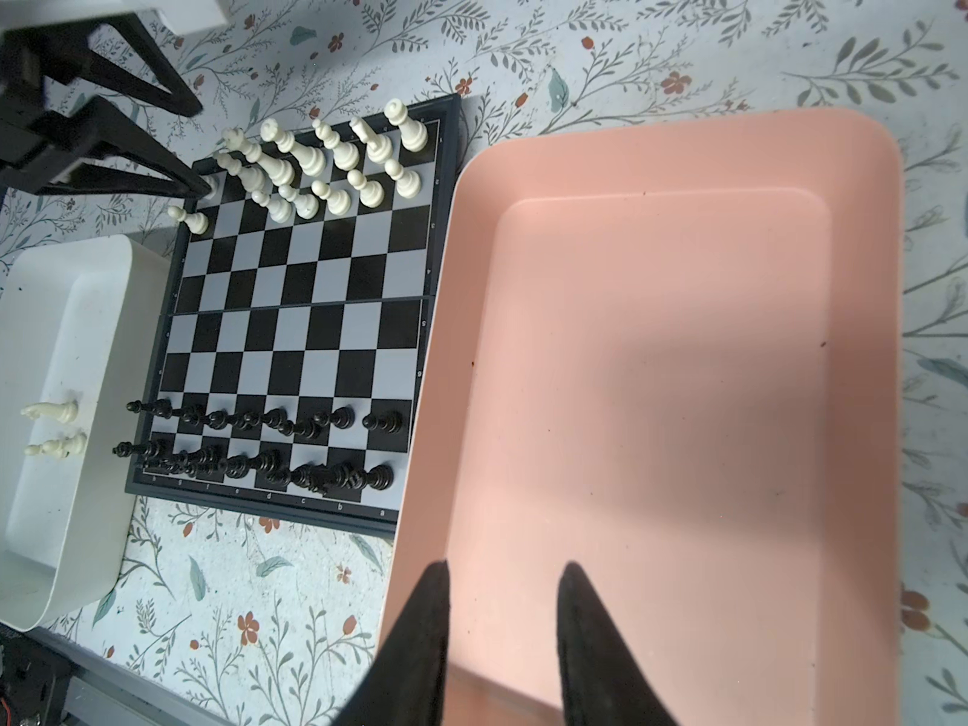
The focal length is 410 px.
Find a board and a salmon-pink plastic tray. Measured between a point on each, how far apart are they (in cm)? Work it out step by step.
Board: pixel (297, 308), depth ≈ 26.9 cm
Salmon-pink plastic tray: pixel (656, 419), depth ≈ 19.8 cm
Offset in the image plane ≈ 21.7 cm
Depth offset = 26.9 - 19.8 = 7.1 cm
Straight-line distance = √(offset in the image plane² + depth offset²) = √(21.7² + 7.1²) = 22.8 cm
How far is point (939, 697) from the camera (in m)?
0.149
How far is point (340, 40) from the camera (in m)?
0.337
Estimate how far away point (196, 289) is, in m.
0.310
